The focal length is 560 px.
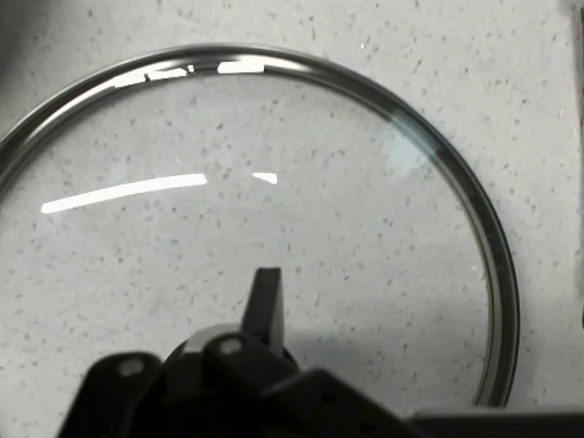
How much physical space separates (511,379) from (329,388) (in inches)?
9.23

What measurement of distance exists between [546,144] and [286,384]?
23.1 cm

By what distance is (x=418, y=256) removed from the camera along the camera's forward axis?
28.2 cm

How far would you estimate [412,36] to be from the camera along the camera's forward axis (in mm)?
264

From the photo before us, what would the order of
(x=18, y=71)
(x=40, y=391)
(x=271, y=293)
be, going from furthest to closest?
(x=40, y=391)
(x=18, y=71)
(x=271, y=293)

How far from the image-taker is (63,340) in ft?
0.92

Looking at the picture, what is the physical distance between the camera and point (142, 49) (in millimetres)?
261

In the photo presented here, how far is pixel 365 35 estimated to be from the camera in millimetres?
263

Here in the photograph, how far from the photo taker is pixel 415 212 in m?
0.28

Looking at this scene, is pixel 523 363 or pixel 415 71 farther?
pixel 523 363

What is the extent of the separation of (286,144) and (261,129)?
1.4 centimetres

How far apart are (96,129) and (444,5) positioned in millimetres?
172

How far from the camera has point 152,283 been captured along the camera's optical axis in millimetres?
278

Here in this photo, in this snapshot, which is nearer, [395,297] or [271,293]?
[271,293]

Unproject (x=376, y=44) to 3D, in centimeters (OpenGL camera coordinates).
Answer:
(4.0, 8.2, -26.4)

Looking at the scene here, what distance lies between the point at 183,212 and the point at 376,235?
9.5 centimetres

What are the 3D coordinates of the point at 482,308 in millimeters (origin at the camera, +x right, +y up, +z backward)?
(99, -47, -288)

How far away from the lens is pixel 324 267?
0.28 meters

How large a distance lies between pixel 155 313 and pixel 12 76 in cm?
12.5

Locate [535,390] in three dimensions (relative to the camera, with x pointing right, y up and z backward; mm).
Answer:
(132, -93, -297)

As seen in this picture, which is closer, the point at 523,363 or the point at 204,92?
the point at 204,92

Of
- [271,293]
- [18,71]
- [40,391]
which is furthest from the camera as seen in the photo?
[40,391]

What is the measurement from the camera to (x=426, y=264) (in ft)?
0.93
